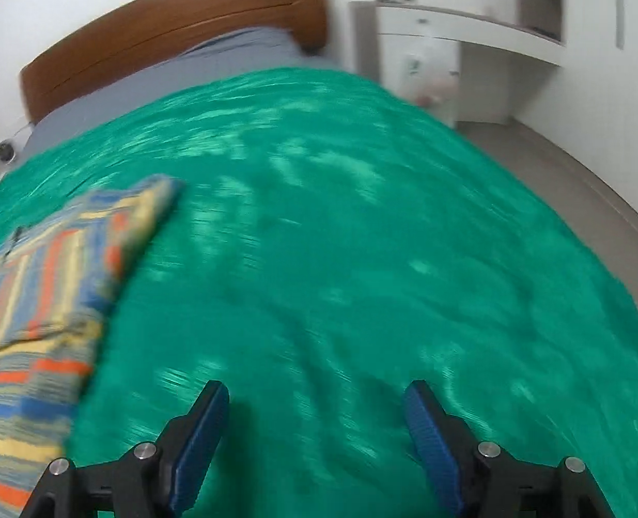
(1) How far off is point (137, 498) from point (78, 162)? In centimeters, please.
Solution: around 66.9 centimeters
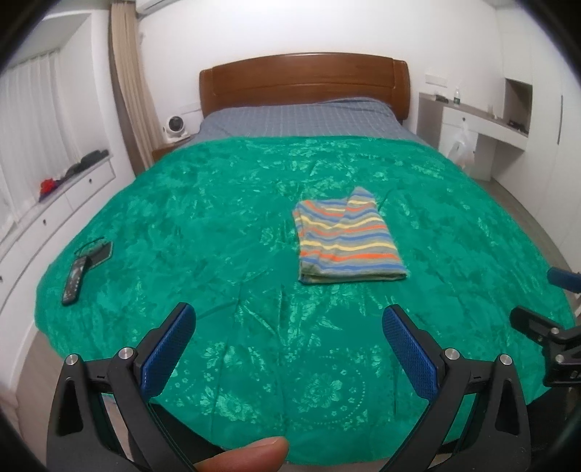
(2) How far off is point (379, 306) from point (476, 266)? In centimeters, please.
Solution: around 26.4 centimeters
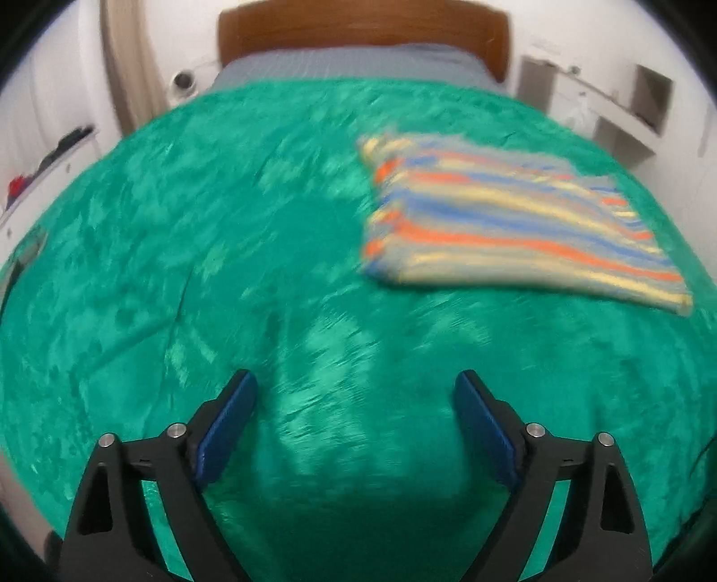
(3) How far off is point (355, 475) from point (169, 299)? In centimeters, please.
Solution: around 15.1 centimeters
